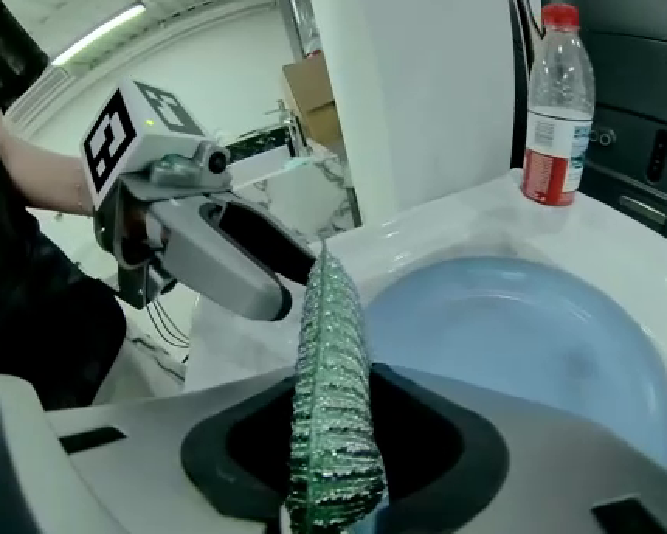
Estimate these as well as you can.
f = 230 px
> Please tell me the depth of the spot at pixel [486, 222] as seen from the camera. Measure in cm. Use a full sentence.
The z-distance from the camera to the spot at pixel [486, 222] is 24.6 cm.
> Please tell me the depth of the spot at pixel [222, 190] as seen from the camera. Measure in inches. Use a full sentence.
The spot at pixel [222, 190] lies at roughly 7.1 in from the camera.
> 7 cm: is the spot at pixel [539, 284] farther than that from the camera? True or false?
True
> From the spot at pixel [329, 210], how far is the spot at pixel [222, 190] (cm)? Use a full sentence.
The 3D distance between the spot at pixel [329, 210] and the spot at pixel [222, 190] comes to 46.6 cm.
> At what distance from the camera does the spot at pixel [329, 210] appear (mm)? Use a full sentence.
From the viewpoint of this photo, the spot at pixel [329, 210] is 631 mm away.
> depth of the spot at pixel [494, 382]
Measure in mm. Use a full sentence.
The spot at pixel [494, 382] sits 146 mm from the camera.
